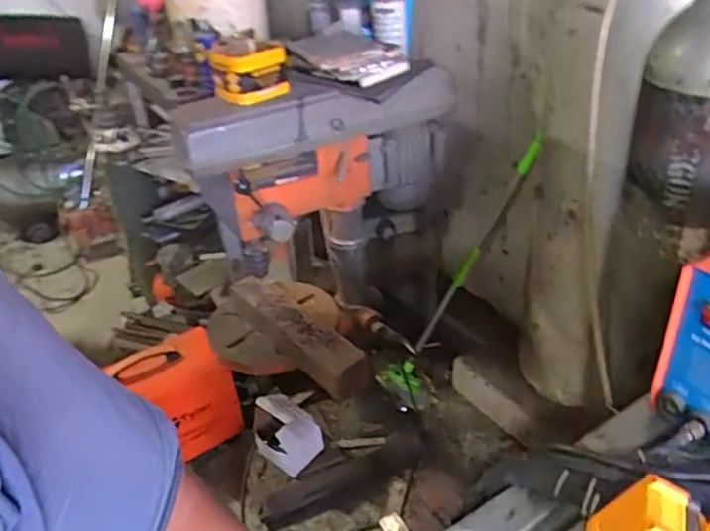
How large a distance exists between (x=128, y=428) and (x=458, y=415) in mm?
1659

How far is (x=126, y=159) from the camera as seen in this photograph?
2.00 meters

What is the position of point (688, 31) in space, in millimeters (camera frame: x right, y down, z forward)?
(407, -286, 735)

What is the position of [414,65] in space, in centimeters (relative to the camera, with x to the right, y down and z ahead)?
(11.2, -37.4, 112.5)

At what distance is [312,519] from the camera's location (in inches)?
65.39

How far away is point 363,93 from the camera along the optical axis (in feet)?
3.69

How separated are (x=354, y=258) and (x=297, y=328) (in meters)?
0.24

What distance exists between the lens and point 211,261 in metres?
1.98

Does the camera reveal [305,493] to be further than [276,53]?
Yes

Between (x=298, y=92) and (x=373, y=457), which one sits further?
(x=373, y=457)

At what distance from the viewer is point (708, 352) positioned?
66.6 cm

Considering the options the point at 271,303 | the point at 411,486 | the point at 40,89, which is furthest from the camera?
the point at 40,89

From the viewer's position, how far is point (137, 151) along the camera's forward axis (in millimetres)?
1991

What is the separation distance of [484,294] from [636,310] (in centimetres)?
96.9

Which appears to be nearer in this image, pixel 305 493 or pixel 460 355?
pixel 305 493

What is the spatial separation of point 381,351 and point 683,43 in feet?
4.39

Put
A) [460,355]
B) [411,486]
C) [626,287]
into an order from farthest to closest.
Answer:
[460,355], [411,486], [626,287]

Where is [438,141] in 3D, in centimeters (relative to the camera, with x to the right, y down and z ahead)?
(18.6, -27.7, 133.8)

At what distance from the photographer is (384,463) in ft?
5.60

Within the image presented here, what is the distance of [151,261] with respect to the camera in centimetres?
206.9

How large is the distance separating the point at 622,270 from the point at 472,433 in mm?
915

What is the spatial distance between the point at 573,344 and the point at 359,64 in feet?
3.07

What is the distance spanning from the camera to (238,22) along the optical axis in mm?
1526
